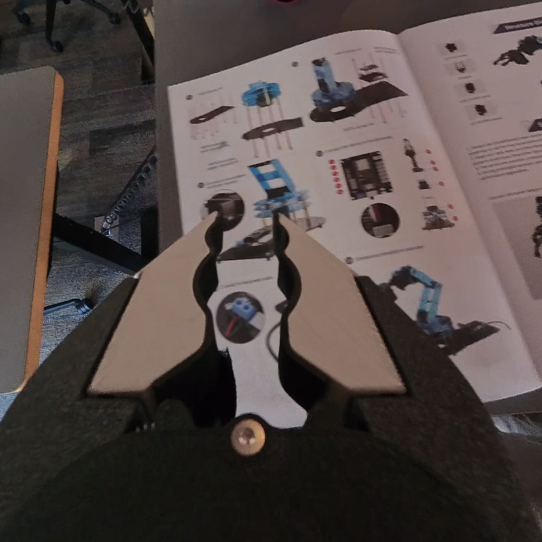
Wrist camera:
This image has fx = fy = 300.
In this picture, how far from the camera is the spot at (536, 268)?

208 millimeters

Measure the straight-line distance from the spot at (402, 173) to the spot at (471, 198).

52 millimeters

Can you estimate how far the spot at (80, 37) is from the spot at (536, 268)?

2411 millimeters

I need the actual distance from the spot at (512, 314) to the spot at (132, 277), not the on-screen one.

227 millimeters

